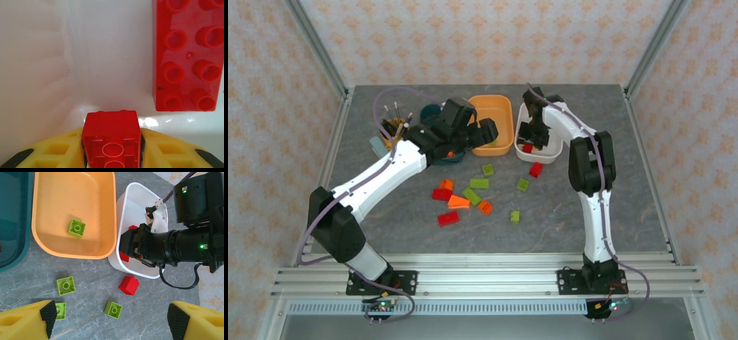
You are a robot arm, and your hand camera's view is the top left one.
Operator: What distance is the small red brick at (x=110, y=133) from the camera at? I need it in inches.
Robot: 3.0 in.
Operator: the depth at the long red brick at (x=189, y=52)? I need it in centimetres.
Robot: 6.8 cm.
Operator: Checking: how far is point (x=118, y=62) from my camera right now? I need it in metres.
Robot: 0.094 m.
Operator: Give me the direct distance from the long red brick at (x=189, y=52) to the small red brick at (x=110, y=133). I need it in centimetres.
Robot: 6.0 cm.
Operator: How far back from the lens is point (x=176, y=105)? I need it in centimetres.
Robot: 7.7 cm.
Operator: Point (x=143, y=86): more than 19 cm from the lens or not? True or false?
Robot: False.
